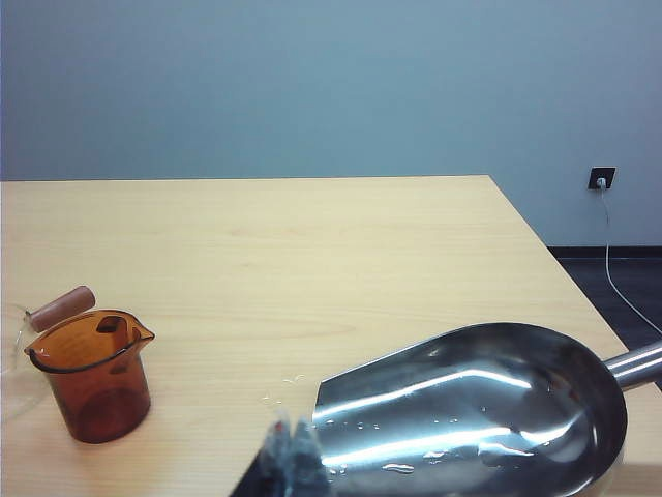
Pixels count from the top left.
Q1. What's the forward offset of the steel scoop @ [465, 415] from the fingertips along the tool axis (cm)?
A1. 12.2

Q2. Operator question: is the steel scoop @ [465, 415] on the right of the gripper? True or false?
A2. true

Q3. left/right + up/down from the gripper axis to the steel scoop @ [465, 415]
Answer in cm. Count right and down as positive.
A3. [8.1, 14.5]

